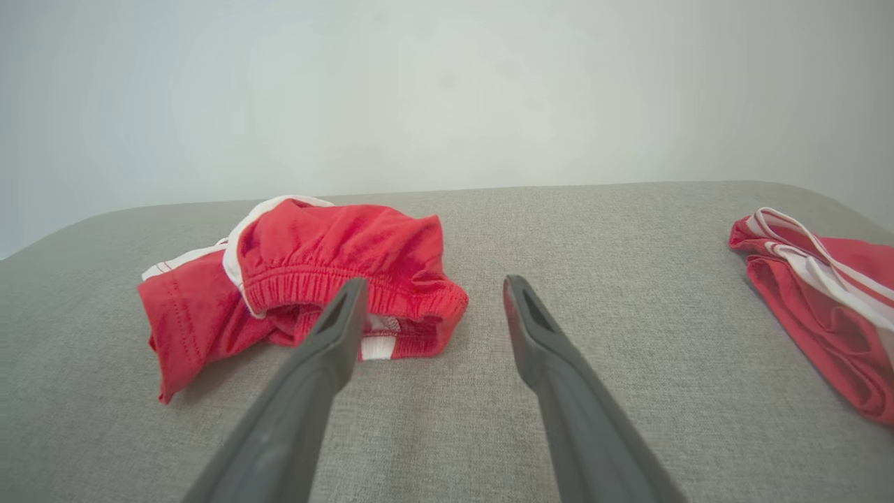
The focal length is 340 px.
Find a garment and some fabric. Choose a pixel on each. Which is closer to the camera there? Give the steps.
Garment: pixel (243, 290), depth: about 17.5 cm
Fabric: pixel (756, 437), depth: about 15.3 cm
Comparison: 15.3 < 17.5
Answer: fabric
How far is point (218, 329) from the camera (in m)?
0.194
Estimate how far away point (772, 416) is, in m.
0.159
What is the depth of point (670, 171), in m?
0.525
